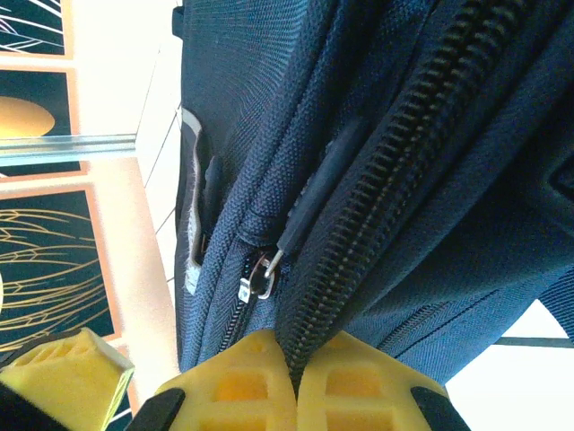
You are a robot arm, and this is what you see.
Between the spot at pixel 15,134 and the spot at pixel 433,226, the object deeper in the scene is the spot at pixel 15,134.
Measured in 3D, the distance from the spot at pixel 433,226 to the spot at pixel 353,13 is 4.0 cm.
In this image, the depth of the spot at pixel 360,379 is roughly 7.0 cm.
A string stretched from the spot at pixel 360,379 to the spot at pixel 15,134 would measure 82.4 cm.
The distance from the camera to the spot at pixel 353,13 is 6.2 cm.
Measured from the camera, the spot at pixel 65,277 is 69.3 cm away.
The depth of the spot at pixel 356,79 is 6.7 cm.
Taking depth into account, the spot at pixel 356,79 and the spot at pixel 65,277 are 78.4 cm apart.
